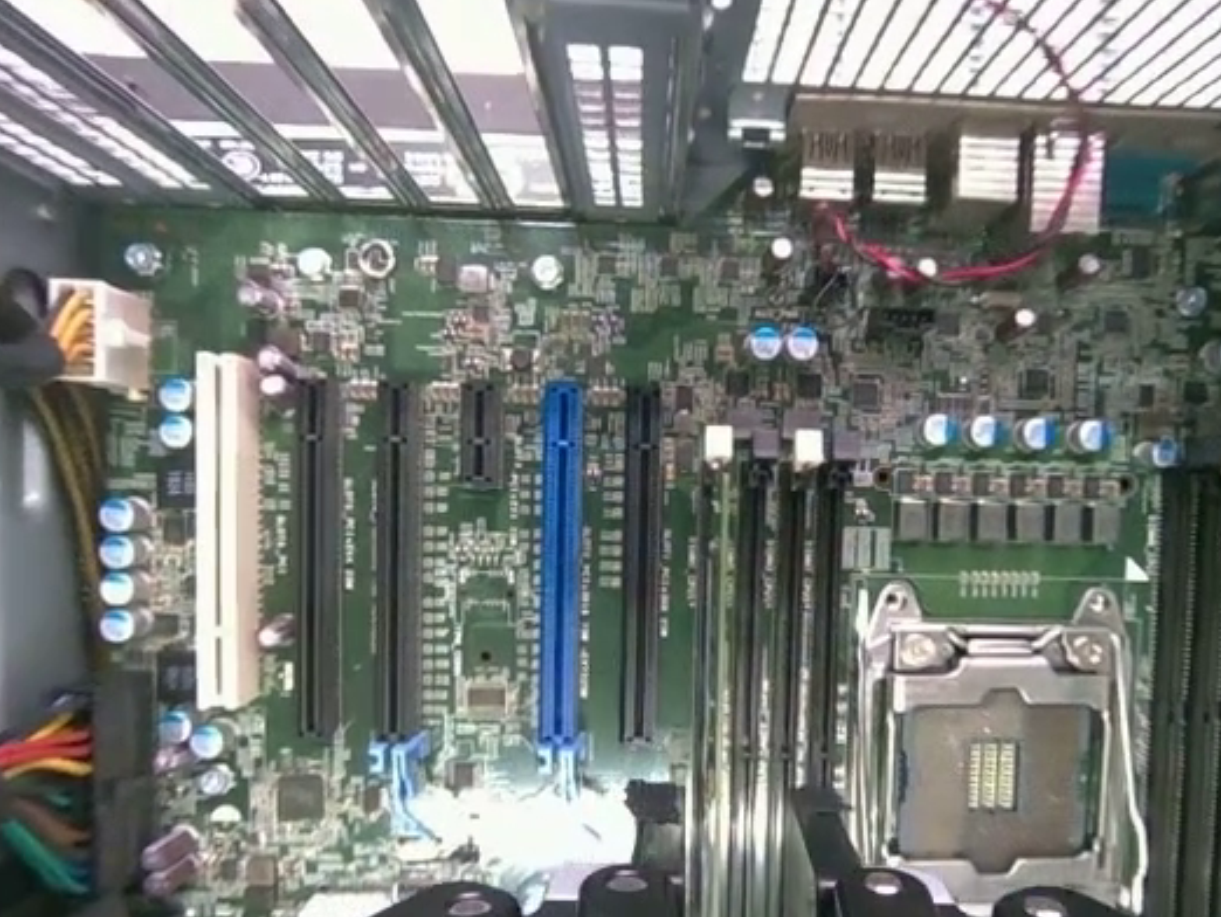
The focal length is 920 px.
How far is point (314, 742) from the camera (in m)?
0.237
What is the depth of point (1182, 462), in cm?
23.9
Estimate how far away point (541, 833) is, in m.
0.241
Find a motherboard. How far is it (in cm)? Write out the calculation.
Position in the image: (567, 541)
Opposite edges: (115, 609), (1155, 604)
Size in pixels = sqrt((1155 - 115)^2 + (609 - 604)^2) = 1040 px
Actual size ≈ 26.9 cm
Depth = focal length * actual size / size in pixels = 920 * 26.9 / 1040 = 23.8 cm
